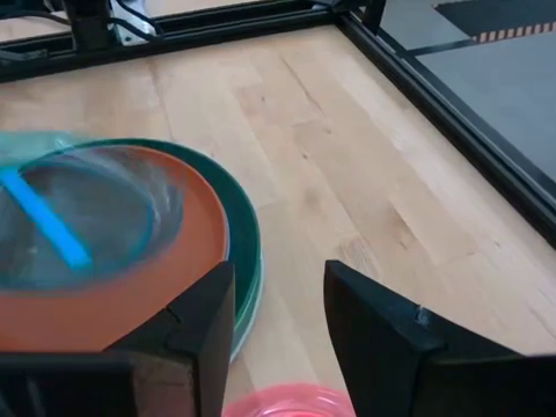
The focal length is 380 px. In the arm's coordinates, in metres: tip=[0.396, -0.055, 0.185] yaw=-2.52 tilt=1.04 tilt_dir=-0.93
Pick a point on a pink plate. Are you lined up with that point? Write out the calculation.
Pink plate: at (300, 400)
Spot straight below the gripper: (262, 415)
Gap right in the picture ≈ 0.026 m
Gap up in the picture ≈ 0.009 m
Picture right, in the arm's axes = (cos(yaw), sin(yaw)) = (cos(-2.52), sin(-2.52)) = (-0.813, -0.582)
Picture up, in the arm's axes = (-sin(yaw), cos(yaw)) = (0.582, -0.813)
Move = gap right · picture right + gap up · picture up = 0.026 · (-0.813, -0.582) + 0.009 · (0.582, -0.813) = (-0.016, -0.022) m
Goal = tip + move = (0.396, -0.055) + (-0.016, -0.022) = (0.380, -0.077) m
Distance to move = √((-0.016)² + (-0.022)²) = 0.027 m
Lined up (within 0.02 m)? 0.027 ≥ 0.02, so no
